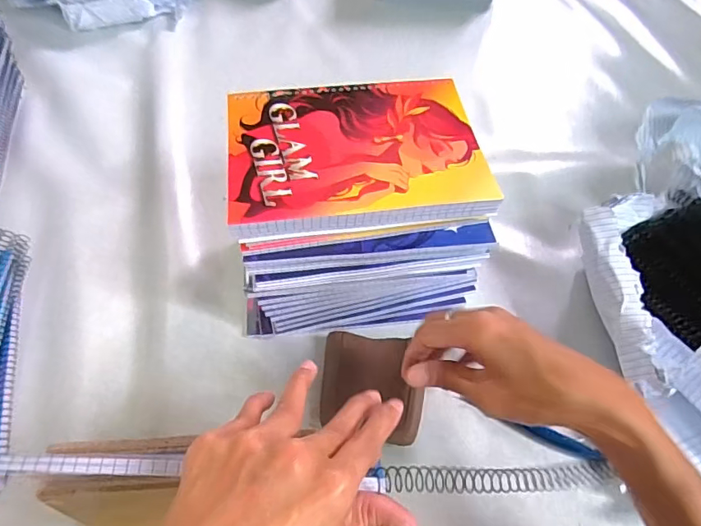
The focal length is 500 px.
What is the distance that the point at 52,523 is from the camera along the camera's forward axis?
0.362 m

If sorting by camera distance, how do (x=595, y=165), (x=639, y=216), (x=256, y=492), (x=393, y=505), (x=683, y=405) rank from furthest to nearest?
(x=595, y=165) → (x=639, y=216) → (x=683, y=405) → (x=393, y=505) → (x=256, y=492)

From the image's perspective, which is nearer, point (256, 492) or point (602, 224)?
point (256, 492)

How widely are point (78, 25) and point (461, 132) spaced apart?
66.9 cm

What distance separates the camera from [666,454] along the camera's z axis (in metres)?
0.255

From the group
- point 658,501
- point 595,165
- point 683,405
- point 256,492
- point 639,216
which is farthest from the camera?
point 595,165

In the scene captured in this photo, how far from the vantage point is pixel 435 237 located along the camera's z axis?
394mm

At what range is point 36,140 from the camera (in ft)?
2.038

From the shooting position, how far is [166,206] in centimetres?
55.0

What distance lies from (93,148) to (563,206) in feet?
1.859

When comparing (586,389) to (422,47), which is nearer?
(586,389)

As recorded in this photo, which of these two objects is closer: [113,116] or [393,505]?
[393,505]

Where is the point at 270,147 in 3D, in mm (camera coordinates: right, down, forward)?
(-63, -91, 389)

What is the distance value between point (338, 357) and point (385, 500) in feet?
0.671

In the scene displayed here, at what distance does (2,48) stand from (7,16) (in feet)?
0.859

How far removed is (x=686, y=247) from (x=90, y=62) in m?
0.792

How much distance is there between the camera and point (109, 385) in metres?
0.424

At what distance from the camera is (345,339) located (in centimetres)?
44.1

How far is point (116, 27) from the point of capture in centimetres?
77.2

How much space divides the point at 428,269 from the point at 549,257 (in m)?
0.173

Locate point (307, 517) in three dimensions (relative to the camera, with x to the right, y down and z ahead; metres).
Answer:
(-0.018, 0.104, 0.203)

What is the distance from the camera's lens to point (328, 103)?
0.417 m

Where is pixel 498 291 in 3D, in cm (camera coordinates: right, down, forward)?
(14.8, 2.8, 49.7)
